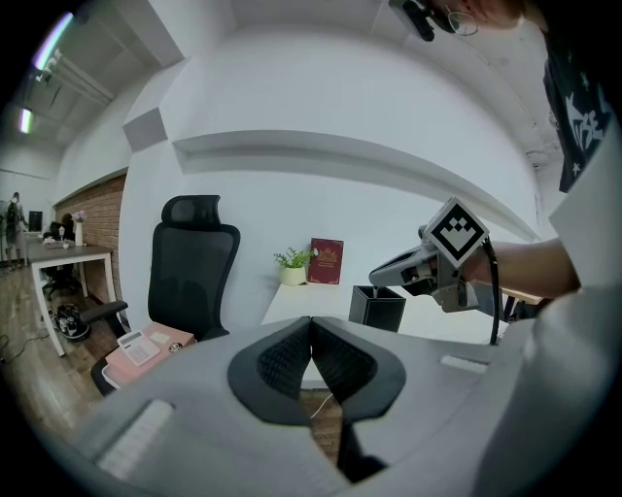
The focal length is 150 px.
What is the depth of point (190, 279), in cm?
53.8
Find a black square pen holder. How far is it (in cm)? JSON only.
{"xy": [381, 311], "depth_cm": 24.9}
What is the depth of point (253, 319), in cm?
76.5
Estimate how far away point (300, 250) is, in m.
0.760
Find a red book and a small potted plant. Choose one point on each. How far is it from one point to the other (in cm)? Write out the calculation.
Red book: pixel (325, 266), depth ≈ 70.9 cm
Small potted plant: pixel (293, 261), depth ≈ 67.7 cm
Difference in the image plane ≈ 15.5 cm
Depth difference = 70.9 − 67.7 = 3.2 cm
Straight-line distance = √(difference in the image plane² + depth difference²) = √(15.5² + 3.2²) = 15.8 cm
